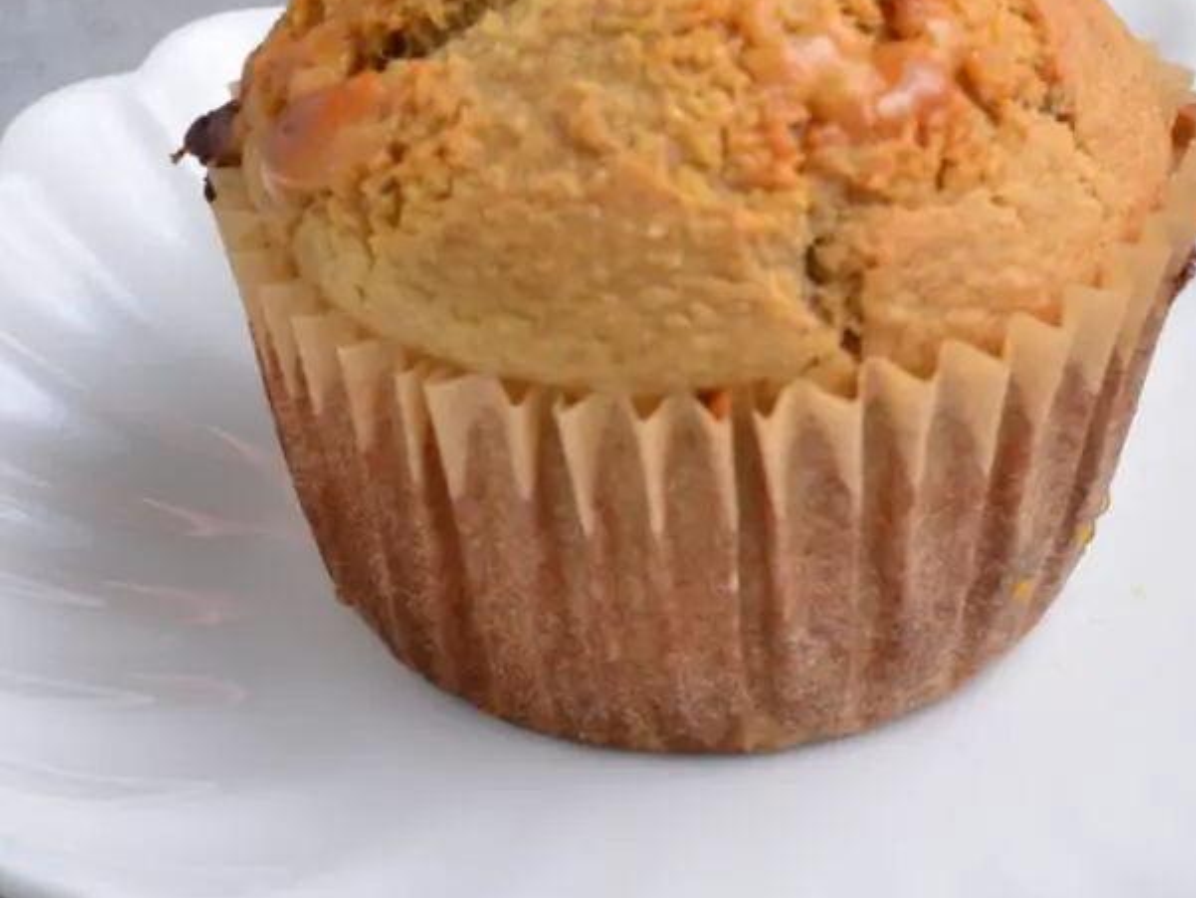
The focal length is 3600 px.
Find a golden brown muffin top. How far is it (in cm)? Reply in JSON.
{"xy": [689, 104], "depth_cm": 27.2}
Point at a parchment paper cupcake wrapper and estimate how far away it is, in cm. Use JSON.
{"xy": [711, 510], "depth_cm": 27.3}
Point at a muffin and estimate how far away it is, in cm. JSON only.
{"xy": [699, 267], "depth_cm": 26.8}
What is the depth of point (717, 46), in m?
0.27
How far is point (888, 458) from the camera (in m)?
0.28
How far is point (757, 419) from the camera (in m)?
0.27
